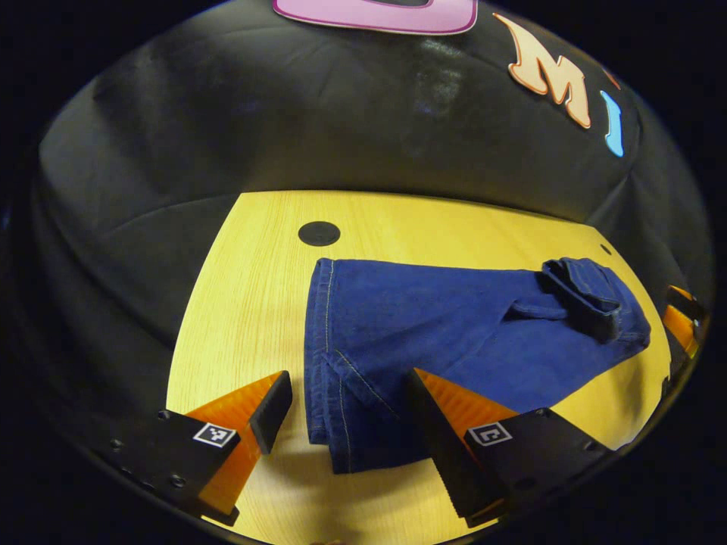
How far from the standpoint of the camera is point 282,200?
353mm

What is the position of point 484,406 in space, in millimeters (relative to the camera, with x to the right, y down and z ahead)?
(60, 74, 91)

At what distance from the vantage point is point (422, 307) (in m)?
0.221

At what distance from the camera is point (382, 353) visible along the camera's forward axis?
0.179 metres

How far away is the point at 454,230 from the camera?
1.230ft

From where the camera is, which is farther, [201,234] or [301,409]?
[201,234]

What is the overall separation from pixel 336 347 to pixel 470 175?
16.36 inches

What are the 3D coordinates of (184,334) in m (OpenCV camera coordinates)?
(-0.168, 0.066, 0.176)

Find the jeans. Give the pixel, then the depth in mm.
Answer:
[443,333], 200 mm

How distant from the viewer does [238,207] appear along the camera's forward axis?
32.6 centimetres

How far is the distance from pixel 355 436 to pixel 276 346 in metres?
0.110

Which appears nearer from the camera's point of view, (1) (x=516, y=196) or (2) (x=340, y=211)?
(2) (x=340, y=211)

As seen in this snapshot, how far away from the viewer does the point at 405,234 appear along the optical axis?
0.345 meters

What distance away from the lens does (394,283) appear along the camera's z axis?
243 millimetres

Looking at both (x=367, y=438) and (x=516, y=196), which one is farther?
(x=516, y=196)

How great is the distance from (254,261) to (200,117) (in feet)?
0.839

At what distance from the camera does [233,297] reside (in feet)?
0.722

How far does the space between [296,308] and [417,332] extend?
0.380ft
